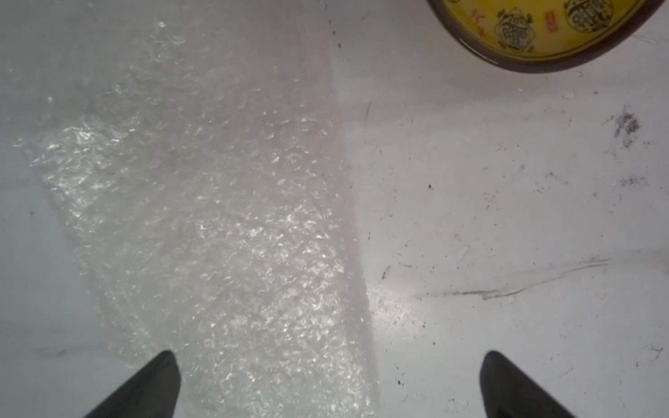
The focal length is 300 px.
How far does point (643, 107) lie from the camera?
18.1 cm

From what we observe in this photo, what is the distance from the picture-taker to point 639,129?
18.6cm

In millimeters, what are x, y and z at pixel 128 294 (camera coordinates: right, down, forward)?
(-124, 48, 187)

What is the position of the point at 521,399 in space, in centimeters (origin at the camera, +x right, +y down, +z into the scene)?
(4.6, 4.4, 7.7)

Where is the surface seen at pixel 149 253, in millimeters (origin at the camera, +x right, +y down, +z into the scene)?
(-108, 24, 180)

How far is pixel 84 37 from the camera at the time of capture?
14.2 centimetres

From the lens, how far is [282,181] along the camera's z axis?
0.569 feet

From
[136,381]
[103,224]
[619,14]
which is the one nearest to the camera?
[136,381]

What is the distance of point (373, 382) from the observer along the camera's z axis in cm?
22.9

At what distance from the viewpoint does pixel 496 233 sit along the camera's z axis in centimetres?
19.9

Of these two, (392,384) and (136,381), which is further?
(392,384)

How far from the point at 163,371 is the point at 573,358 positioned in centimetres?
28.9

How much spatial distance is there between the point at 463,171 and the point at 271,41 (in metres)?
0.128

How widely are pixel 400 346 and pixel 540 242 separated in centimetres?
11.6

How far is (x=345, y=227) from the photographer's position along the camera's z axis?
0.612 ft

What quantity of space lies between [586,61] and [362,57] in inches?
4.24

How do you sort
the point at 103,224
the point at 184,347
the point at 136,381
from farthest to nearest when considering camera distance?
1. the point at 184,347
2. the point at 103,224
3. the point at 136,381

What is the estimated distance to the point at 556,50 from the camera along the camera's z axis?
0.475 ft

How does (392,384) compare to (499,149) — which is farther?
(392,384)

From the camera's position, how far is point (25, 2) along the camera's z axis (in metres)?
0.136

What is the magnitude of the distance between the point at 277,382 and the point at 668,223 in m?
0.292

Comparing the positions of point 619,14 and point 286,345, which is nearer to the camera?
point 619,14

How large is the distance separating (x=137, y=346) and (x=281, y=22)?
0.203 meters
